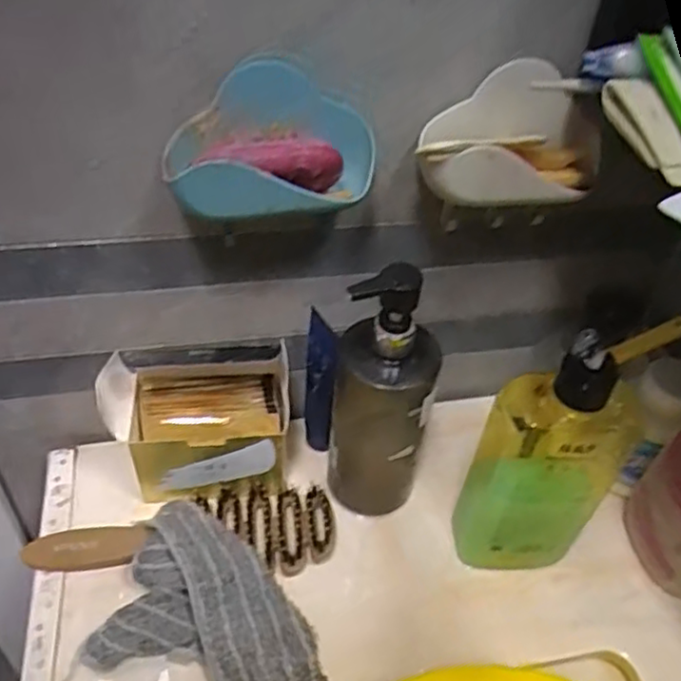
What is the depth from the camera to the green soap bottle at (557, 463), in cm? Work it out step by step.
Edge pixels: (594, 330), (464, 564)
Actual size across the view: about 17.0 cm
Size in pixels = sqrt((594 - 464)^2 + (564 - 330)^2) = 268 px
Focal length: about 680 px
Distance from the camera = focal length * actual size / size in pixels = 680 * 17.0 / 268 = 43.1 cm
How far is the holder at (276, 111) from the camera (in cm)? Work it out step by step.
Edge pixels: (163, 150), (375, 150)
Actual size across the view: about 12.0 cm
Size in pixels = 375 - 163 = 212 px
Distance from the camera = focal length * actual size / size in pixels = 680 * 12.0 / 212 = 38.5 cm
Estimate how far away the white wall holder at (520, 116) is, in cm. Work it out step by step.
Edge pixels: (417, 140), (600, 140)
Actual size across the view: about 10.9 cm
Size in pixels = 600 - 417 = 183 px
Distance from the camera = focal length * actual size / size in pixels = 680 * 10.9 / 183 = 40.5 cm
